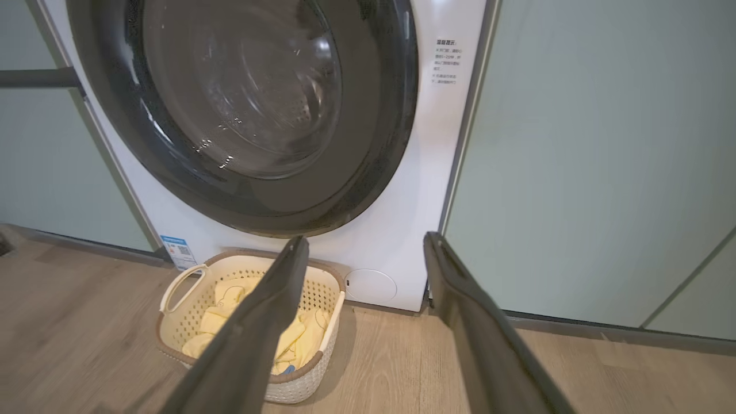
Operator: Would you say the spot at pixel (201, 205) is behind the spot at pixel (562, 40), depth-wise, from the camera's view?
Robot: yes
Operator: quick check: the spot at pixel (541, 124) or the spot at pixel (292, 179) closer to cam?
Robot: spot at pixel (541, 124)
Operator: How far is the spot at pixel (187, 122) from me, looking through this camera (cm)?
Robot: 44
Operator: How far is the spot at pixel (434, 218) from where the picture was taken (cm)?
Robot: 45
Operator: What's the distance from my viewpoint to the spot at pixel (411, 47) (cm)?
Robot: 28
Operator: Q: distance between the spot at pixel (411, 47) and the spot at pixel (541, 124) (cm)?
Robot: 19
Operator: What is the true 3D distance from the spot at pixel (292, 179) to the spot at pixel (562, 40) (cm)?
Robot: 38
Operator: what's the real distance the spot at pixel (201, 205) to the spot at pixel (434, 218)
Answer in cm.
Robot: 39
